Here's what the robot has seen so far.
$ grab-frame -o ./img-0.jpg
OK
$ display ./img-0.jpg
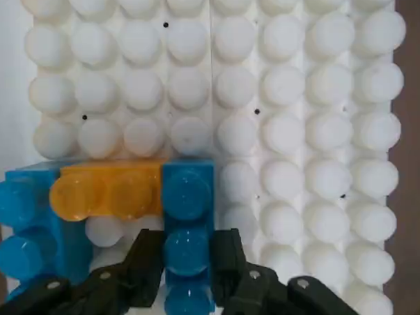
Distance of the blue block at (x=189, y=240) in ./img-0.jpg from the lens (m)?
0.130 m

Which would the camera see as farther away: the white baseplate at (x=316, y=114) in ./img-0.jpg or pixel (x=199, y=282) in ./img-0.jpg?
the white baseplate at (x=316, y=114) in ./img-0.jpg

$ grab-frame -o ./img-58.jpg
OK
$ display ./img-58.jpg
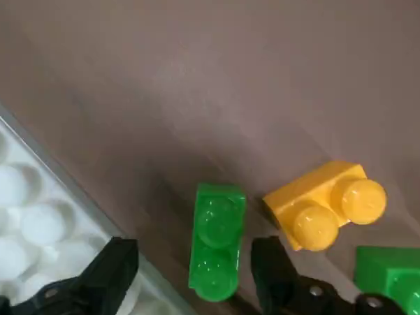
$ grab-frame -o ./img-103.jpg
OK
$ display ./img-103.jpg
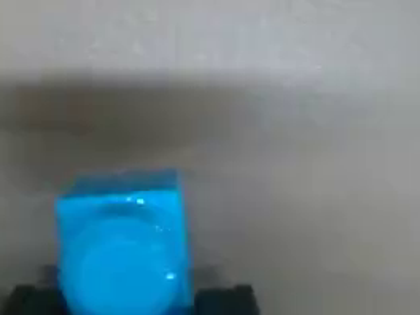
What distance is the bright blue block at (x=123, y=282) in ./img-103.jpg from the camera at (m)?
0.133 m

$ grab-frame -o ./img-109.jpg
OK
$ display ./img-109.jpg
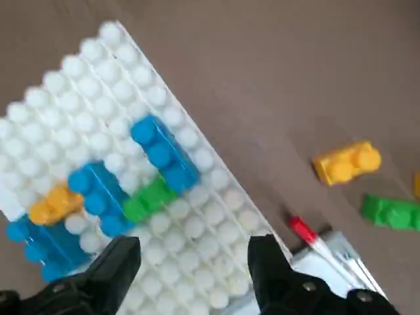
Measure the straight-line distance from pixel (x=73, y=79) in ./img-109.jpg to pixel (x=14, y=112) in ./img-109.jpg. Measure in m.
0.088 m

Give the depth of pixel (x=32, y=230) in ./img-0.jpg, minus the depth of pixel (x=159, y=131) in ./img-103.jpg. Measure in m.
-0.037 m

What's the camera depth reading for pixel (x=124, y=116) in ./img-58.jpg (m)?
0.197 m

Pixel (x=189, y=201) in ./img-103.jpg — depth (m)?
0.191 m

